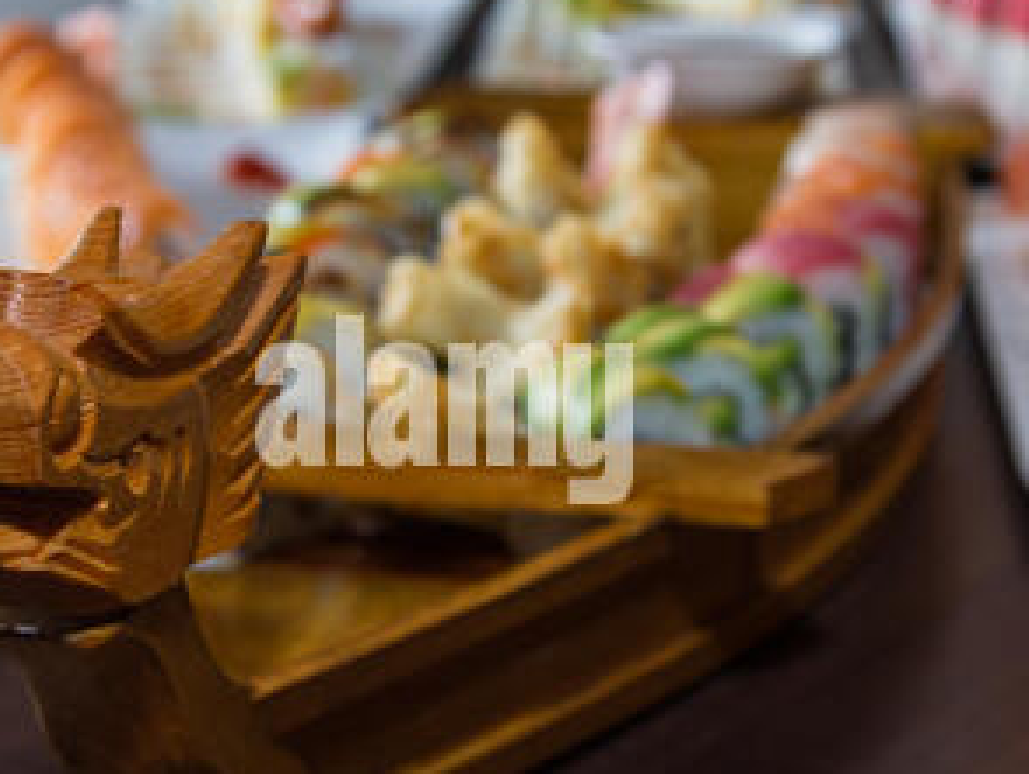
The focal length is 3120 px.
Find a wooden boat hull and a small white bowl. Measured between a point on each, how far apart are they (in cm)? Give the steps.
Wooden boat hull: at (418, 691), depth ≈ 93.4 cm
Small white bowl: at (733, 57), depth ≈ 137.4 cm
Gap across the image ≈ 28.0 cm
Depth gap = 137.4 − 93.4 = 44.0 cm
Total distance = √(gap across the image² + depth gap²) = √(28.0² + 44.0²) = 52.2 cm
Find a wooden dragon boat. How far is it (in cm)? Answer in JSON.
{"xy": [323, 590], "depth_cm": 96.4}
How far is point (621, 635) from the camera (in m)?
0.982
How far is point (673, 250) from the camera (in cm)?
118.5
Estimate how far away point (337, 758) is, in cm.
92.3
